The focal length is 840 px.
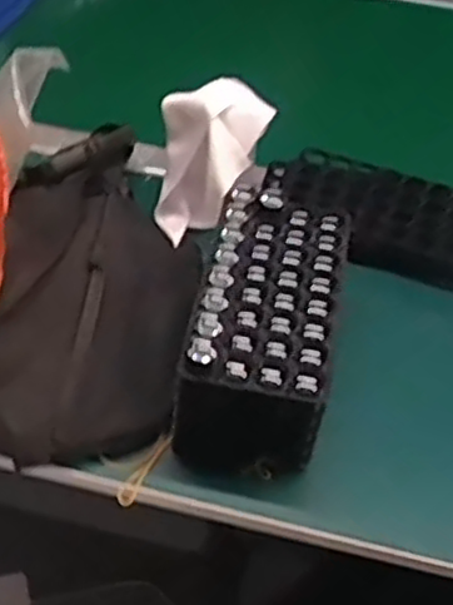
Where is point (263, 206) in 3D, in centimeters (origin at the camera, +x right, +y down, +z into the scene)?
(2.8, -7.3, 64.5)

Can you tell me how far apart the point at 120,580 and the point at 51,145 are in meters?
0.721

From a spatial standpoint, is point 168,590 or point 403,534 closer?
point 403,534

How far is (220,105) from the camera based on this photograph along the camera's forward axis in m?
0.689

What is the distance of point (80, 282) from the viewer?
0.675m

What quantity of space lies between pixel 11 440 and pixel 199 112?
12.22 inches

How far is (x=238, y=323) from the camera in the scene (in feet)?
1.870

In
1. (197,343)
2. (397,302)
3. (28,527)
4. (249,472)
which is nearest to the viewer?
(197,343)

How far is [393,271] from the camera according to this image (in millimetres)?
753

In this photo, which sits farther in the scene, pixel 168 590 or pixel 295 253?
pixel 168 590

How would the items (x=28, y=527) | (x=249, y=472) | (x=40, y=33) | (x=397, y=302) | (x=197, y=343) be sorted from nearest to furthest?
1. (x=197, y=343)
2. (x=249, y=472)
3. (x=397, y=302)
4. (x=40, y=33)
5. (x=28, y=527)

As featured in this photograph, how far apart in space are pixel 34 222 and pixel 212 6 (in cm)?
55.0

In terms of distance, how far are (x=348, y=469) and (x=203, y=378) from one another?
146 millimetres

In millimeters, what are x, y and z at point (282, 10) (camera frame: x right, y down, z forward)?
(75, -398, 1178)

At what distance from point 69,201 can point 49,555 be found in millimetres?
695

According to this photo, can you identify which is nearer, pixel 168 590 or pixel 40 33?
pixel 40 33

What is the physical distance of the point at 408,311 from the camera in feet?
2.318

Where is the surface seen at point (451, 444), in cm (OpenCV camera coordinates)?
(16.3, 10.4, 61.6)

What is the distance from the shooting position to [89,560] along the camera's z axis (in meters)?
1.247

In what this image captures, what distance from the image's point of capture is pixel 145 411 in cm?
59.3

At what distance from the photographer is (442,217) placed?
2.571 ft

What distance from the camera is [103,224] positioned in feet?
2.300

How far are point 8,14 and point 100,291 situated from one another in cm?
49.9
